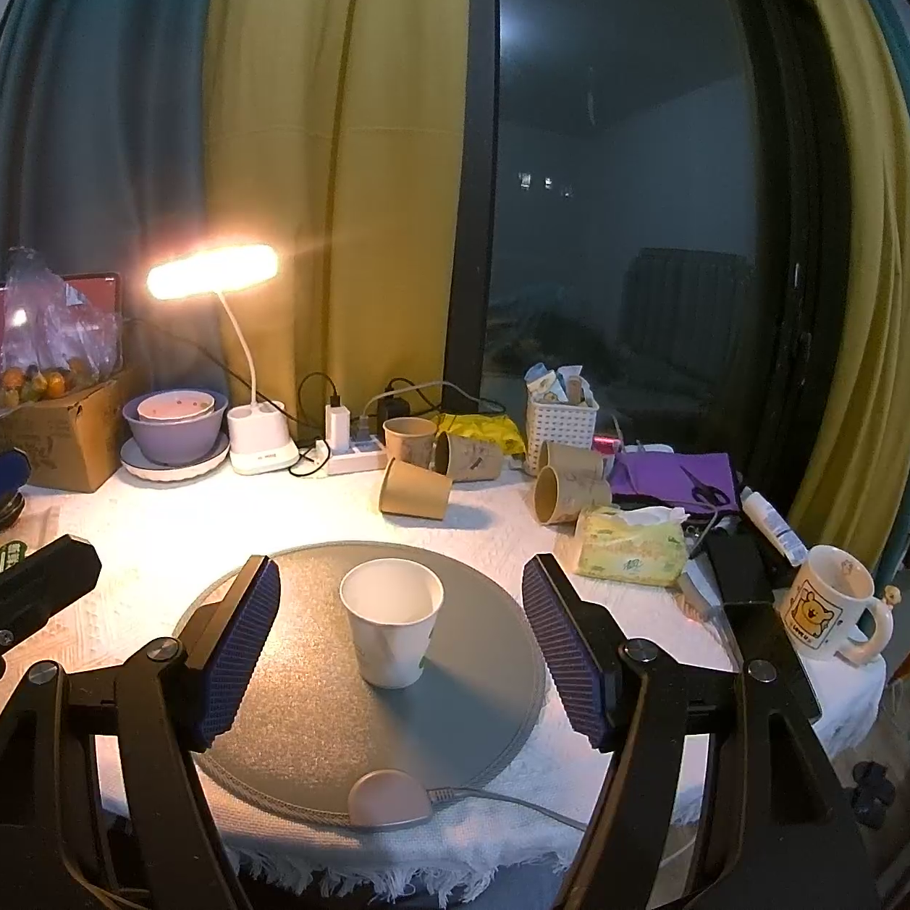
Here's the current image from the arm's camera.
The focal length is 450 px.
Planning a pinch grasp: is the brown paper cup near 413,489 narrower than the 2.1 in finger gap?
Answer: No.
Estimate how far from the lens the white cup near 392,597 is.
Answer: 327 mm.
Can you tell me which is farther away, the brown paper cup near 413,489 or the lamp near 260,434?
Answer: The lamp.
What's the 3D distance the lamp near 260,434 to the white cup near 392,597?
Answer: 411 mm.
